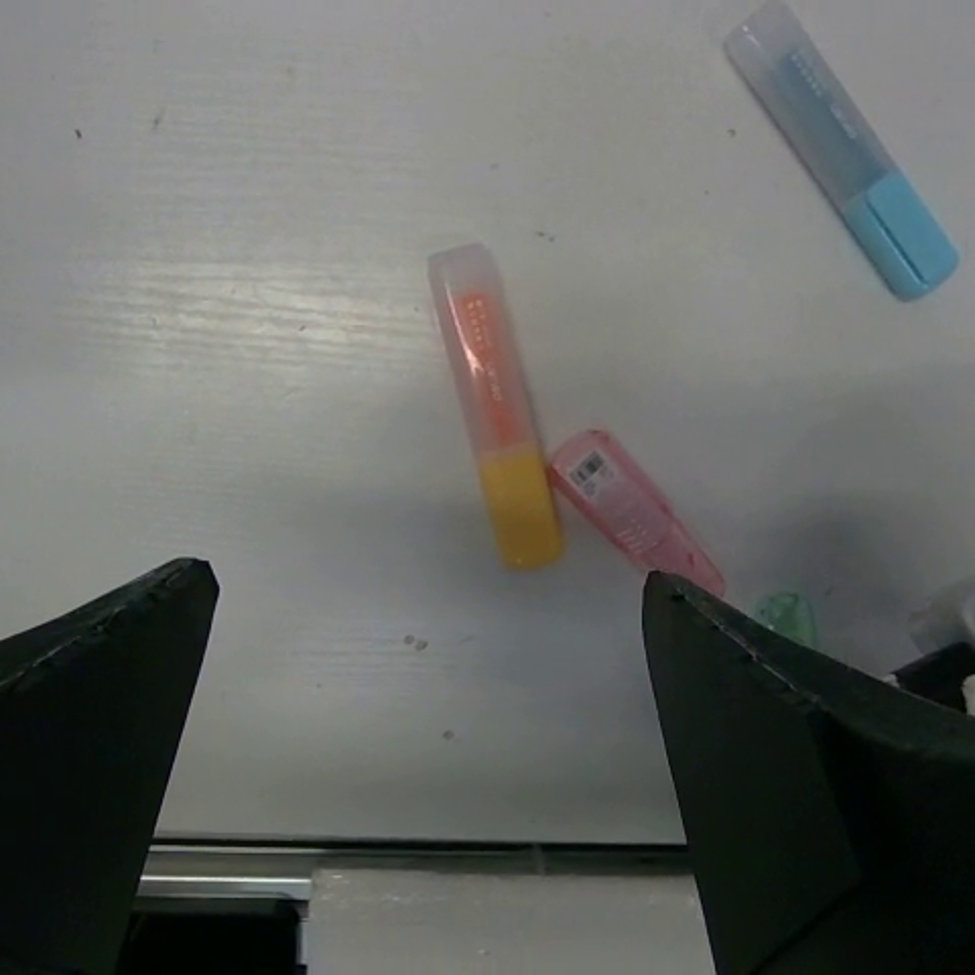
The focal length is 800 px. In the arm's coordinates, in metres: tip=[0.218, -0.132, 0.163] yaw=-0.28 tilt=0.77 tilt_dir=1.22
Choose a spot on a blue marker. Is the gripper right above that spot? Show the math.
Blue marker: at (772, 51)
Spot straight below the gripper: (410, 493)
Offset right in the image ≈ 0.126 m
Offset up in the image ≈ 0.157 m
Image right, in the arm's axes = (cos(yaw), sin(yaw)) = (cos(-0.28), sin(-0.28)) = (0.961, -0.276)
Image up, in the arm's axes = (-sin(yaw), cos(yaw)) = (0.276, 0.961)
Move = offset right × image right + offset up × image up = 0.126 × (0.961, -0.276) + 0.157 × (0.276, 0.961) = (0.164, 0.116) m
New position = tip + move = (0.218, -0.132) + (0.164, 0.116) = (0.382, -0.016) m
Length of the move = √(0.164² + 0.116²) = 0.201 m
Lined up (within 0.02 m)? 0.201 ≥ 0.02, so no
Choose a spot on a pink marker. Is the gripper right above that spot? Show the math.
Pink marker: at (598, 476)
Spot straight below the gripper: (410, 493)
Offset right in the image ≈ 0.068 m
Offset up in the image ≈ 0.008 m
Image right, in the arm's axes = (cos(yaw), sin(yaw)) = (cos(-0.28), sin(-0.28)) = (0.961, -0.276)
Image up, in the arm's axes = (-sin(yaw), cos(yaw)) = (0.276, 0.961)
Move = offset right × image right + offset up × image up = 0.068 × (0.961, -0.276) + 0.008 × (0.276, 0.961) = (0.068, -0.011) m
New position = tip + move = (0.218, -0.132) + (0.068, -0.011) = (0.286, -0.143) m
Length of the move = √(0.068² + (-0.011)²) = 0.069 m
Lined up (within 0.02 m)? 0.069 ≥ 0.02, so no
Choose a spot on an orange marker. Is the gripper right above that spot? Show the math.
Orange marker: at (466, 279)
Spot straight below the gripper: (410, 493)
Offset right in the image ≈ 0.019 m
Offset up in the image ≈ 0.077 m
Image right, in the arm's axes = (cos(yaw), sin(yaw)) = (cos(-0.28), sin(-0.28)) = (0.961, -0.276)
Image up, in the arm's axes = (-sin(yaw), cos(yaw)) = (0.276, 0.961)
Move = offset right × image right + offset up × image up = 0.019 × (0.961, -0.276) + 0.077 × (0.276, 0.961) = (0.040, 0.069) m
New position = tip + move = (0.218, -0.132) + (0.040, 0.069) = (0.258, -0.063) m
Length of the move = √(0.040² + 0.069²) = 0.080 m
Lined up (within 0.02 m)? 0.080 ≥ 0.02, so no
